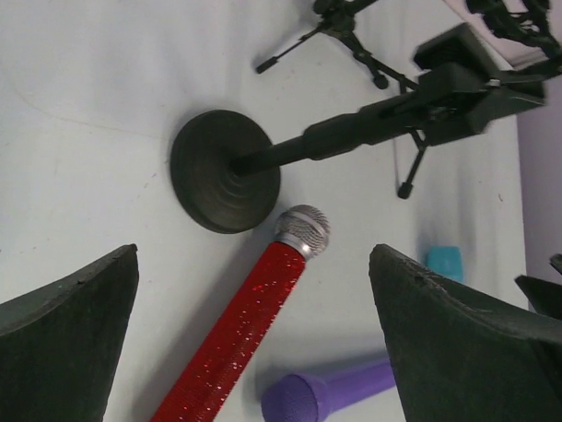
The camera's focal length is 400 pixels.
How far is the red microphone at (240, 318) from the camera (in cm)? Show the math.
Actual span ≈ 3.8 cm
Edges: (225, 309), (264, 334)
Span in the image = √((264 - 225)² + (334 - 309)²) = 46 px
Depth = focal length · actual span / span in the image = 400 · 3.8 / 46 = 33.0 cm
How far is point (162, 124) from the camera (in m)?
0.325
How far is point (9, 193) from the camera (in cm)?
25.3
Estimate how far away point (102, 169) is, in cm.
29.1
